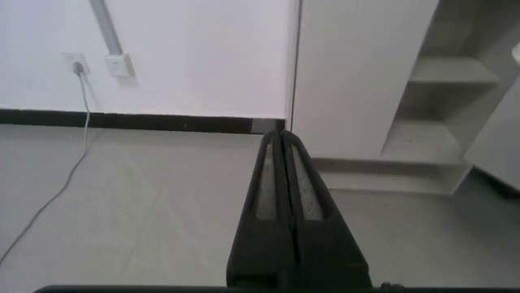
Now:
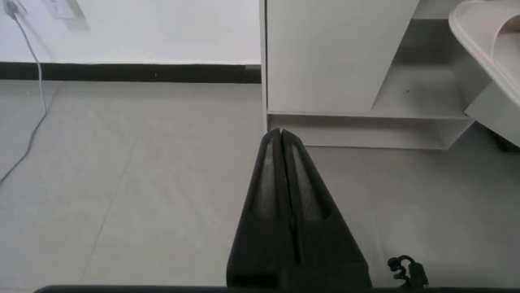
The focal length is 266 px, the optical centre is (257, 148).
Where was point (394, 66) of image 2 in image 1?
[397, 118]
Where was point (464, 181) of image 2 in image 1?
[472, 224]
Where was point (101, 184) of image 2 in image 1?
[133, 218]
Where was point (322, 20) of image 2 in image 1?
[340, 79]
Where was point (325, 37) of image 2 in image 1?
[342, 91]
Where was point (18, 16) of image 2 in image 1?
[82, 75]
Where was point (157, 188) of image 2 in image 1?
[185, 223]
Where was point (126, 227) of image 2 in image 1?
[155, 258]
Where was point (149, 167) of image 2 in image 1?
[178, 204]
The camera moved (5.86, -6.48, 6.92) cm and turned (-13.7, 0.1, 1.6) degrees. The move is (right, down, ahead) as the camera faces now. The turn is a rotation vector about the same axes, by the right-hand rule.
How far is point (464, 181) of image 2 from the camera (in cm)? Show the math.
Same point in image 1: (472, 224)
Lens distortion: small
With the camera's turn undone = (472, 224) rotated by (13.7, -0.1, -1.6) degrees = (465, 153)
Shift in y = 153 − 181 = -28 px
Pixels from centre = 153 − 148 = 5 px
Depth = (focal length × move down − pixels from centre × move ahead) / shift = (266 × (-6.48) − 5 × 6.92) / (-28) = (-1723.68 − 34.6) / (-28) = -1758.28 / (-28) = 62.8 cm
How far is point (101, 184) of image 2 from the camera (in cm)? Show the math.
Same point in image 1: (133, 218)
Lens distortion: small
With the camera's turn undone = (133, 218) rotated by (13.7, -0.1, -1.6) degrees = (138, 156)
Shift in x = 138 − 101 = 37 px
Pixels from centre = 138 − 257 = -119 px
Depth = (focal length × move right − pixels from centre × move ahead) / shift = (266 × 5.86 − (-119) × 6.92) / 37 = (1558.76 − (-823.48)) / 37 = 2382.24 / 37 = 64.4 cm
